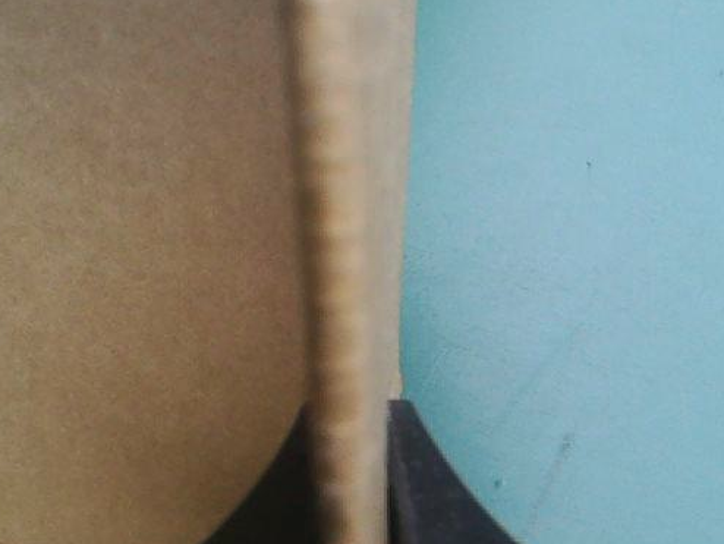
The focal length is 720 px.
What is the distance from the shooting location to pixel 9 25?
16.4 cm

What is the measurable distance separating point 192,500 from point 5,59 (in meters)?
0.118

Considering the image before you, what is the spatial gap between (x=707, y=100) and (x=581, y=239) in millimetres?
101

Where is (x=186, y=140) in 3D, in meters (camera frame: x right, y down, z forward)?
(-0.041, -0.031, 0.168)

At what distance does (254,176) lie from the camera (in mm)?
170

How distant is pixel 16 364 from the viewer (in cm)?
18.7

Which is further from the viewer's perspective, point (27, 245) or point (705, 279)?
point (705, 279)

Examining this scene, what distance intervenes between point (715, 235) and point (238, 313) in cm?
28.6

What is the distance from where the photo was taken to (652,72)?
39.2 cm

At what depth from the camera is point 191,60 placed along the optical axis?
16.3 centimetres

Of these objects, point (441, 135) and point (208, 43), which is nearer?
point (208, 43)

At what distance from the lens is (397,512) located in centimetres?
8.7

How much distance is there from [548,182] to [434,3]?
12.4cm

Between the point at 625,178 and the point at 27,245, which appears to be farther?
the point at 625,178

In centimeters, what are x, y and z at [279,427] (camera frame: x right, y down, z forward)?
(-2.1, 3.9, 18.2)

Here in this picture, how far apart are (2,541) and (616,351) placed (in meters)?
0.279

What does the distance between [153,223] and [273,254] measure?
30 mm

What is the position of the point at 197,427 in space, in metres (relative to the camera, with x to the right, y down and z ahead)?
(-0.042, 0.040, 0.185)

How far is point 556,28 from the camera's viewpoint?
15.87 inches

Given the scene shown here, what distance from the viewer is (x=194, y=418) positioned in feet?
0.605

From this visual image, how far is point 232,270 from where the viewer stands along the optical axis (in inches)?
6.90
